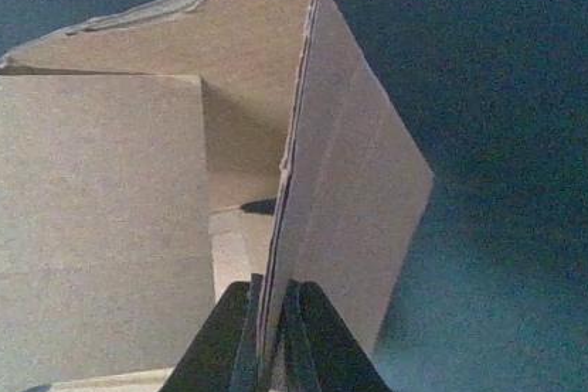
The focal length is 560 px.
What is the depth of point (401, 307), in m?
0.182
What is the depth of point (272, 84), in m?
0.125
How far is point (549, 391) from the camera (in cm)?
16.3
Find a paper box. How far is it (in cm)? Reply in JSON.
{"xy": [14, 207], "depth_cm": 10.2}
